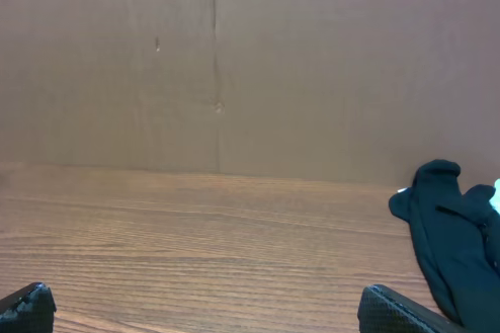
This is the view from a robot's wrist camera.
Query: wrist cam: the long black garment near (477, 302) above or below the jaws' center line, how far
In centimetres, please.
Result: It's 16.2 cm down.
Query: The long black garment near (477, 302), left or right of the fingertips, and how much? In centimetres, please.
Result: Roughly 25.6 cm to the right.
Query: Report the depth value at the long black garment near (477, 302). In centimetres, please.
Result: 30.8 cm from the camera.
